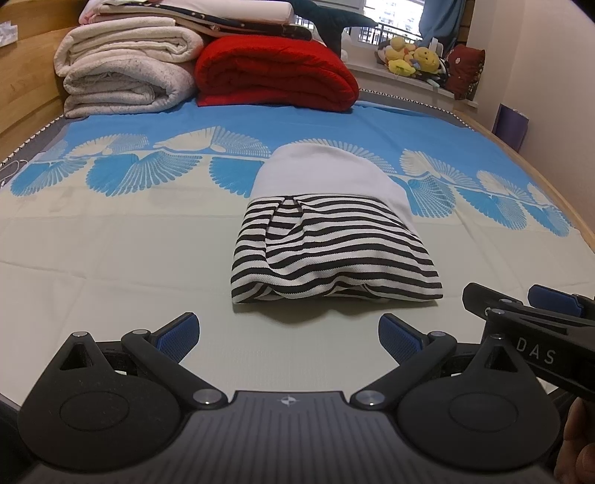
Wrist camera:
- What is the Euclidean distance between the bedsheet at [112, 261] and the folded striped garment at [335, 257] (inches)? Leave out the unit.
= 11.5
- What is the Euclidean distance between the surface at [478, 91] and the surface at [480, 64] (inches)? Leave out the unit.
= 7.3
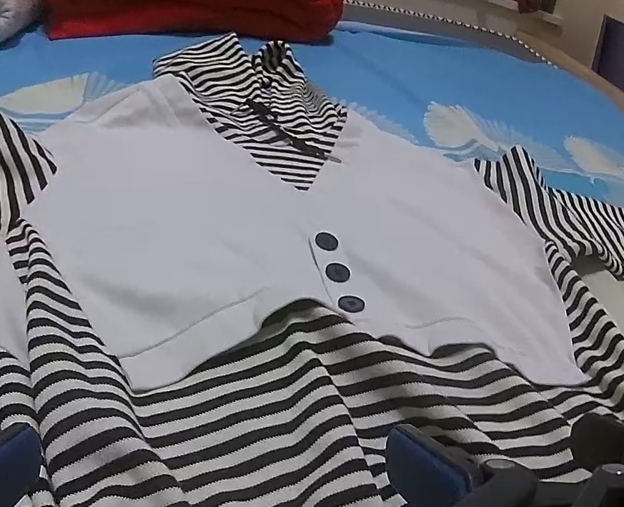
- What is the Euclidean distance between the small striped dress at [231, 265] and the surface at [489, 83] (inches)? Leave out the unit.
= 34.0
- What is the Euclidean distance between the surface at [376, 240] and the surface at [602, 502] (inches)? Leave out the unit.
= 15.4
